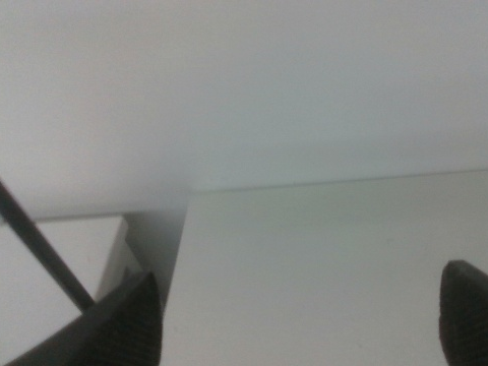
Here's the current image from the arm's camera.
- camera to the thin dark rod seen at (25, 234) distance pls
- Roughly 44.1 centimeters.
- Please report the left/right offset of the thin dark rod seen at (25, 234) from the gripper.
- Probably 25.5 centimeters left.
